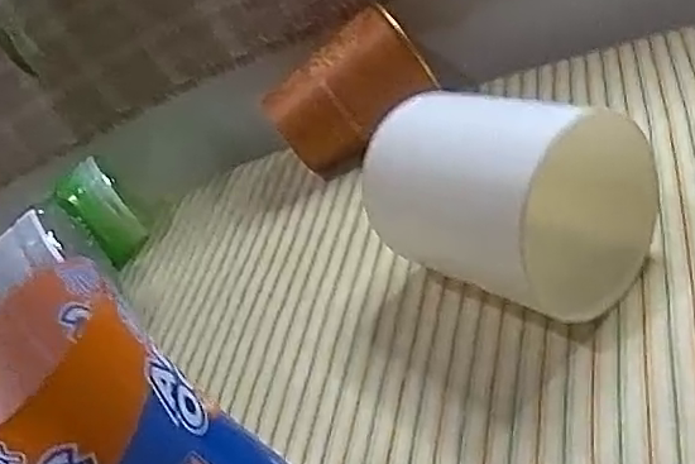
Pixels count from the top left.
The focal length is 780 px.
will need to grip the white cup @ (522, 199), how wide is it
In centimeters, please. About 6.7 centimeters.
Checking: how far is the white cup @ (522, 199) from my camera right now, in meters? 0.232 meters or so.
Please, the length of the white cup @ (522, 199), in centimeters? close to 11.0 centimeters
